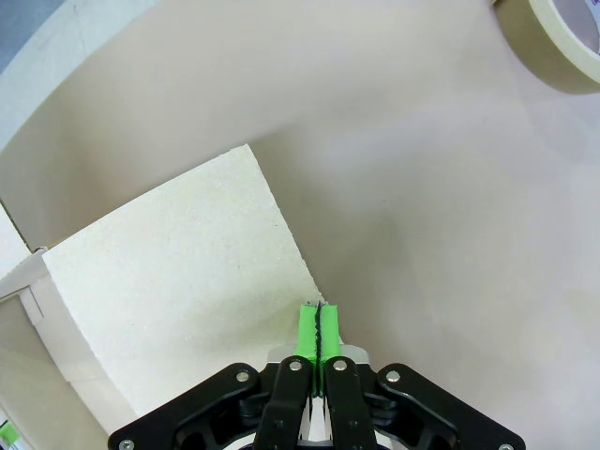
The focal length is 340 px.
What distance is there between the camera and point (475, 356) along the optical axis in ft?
0.744

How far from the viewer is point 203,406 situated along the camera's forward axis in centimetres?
8.4

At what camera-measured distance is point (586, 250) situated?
191 millimetres

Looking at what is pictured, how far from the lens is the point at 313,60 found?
0.195 meters

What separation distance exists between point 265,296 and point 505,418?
0.865ft

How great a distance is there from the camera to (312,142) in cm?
20.9

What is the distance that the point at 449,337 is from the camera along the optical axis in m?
0.227

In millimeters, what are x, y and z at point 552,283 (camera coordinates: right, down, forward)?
(188, 38, 203)

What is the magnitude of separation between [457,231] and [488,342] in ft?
0.313

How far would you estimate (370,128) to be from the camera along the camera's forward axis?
20.1cm

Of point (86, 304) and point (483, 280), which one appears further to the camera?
point (483, 280)

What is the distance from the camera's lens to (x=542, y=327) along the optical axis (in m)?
0.212

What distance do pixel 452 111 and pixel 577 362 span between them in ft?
0.804

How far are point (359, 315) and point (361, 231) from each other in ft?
0.202

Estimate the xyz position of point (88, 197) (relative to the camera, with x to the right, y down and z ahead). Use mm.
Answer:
(-178, -30, 247)

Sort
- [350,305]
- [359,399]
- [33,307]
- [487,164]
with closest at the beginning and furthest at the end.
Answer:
[359,399] → [487,164] → [350,305] → [33,307]

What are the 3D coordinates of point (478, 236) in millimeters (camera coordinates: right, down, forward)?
(118, 3, 205)

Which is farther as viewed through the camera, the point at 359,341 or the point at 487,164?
the point at 359,341

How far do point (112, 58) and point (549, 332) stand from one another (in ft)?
1.341

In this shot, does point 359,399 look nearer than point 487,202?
Yes

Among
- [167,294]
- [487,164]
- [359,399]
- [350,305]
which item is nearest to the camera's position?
[359,399]

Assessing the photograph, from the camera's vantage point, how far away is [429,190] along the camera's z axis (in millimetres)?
204

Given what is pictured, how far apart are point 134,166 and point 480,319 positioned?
28.1cm
